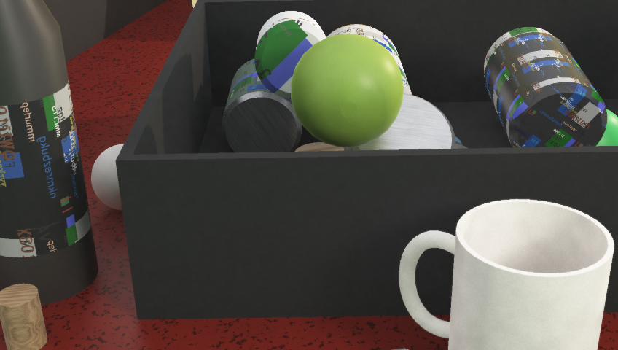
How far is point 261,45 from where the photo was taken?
25.73 inches

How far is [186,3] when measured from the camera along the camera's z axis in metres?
1.341

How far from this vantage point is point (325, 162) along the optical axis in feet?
1.658

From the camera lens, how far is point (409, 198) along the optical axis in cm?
51.6

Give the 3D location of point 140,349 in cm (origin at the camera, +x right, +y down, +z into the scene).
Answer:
(-10.9, 11.3, 52.9)

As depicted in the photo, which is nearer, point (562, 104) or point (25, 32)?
point (25, 32)

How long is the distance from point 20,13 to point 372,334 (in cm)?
30.1

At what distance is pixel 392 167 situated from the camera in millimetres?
507

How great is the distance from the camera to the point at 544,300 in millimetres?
414

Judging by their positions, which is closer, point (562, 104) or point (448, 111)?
point (562, 104)

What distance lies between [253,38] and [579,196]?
45.5cm

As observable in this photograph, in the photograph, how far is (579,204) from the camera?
518mm

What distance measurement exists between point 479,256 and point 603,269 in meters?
0.063

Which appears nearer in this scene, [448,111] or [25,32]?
[25,32]

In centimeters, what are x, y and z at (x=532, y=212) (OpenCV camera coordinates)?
(13.2, 2.2, 48.1)

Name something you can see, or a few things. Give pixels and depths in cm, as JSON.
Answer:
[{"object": "cylinder", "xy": [22, 318], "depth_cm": 51.6}, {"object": "jar", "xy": [284, 49], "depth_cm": 65.2}, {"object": "mug", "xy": [514, 295], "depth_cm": 41.7}]

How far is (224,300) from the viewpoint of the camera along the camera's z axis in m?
0.551

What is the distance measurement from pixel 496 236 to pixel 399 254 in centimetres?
7.2
